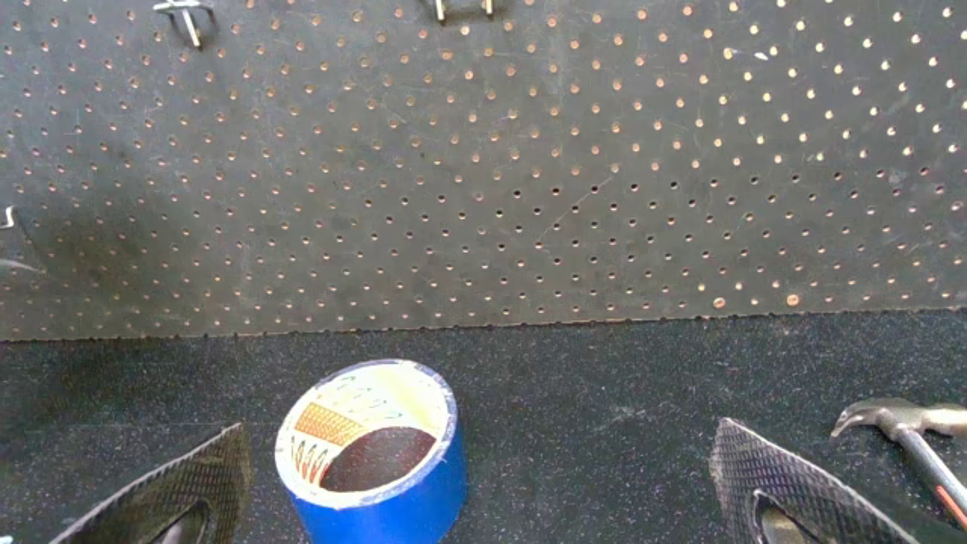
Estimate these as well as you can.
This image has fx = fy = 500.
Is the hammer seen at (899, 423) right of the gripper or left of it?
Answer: right
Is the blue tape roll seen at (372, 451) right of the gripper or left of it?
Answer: left
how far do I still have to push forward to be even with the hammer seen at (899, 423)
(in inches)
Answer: 4.8 inches
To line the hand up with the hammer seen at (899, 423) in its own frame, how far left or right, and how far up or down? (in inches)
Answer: 8.6 inches right; 4.6 inches down
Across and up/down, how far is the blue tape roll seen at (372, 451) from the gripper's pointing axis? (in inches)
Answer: 2.6 inches left; 6.0 inches down
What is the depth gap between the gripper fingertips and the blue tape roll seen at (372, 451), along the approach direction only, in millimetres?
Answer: 131 millimetres
